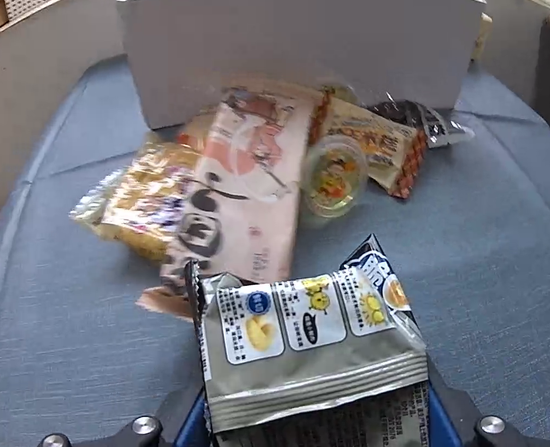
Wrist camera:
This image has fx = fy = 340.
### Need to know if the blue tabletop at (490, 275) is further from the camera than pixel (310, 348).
yes

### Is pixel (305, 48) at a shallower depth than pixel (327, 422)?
no

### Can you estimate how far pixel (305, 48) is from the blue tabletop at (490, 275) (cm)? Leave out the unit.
20.7

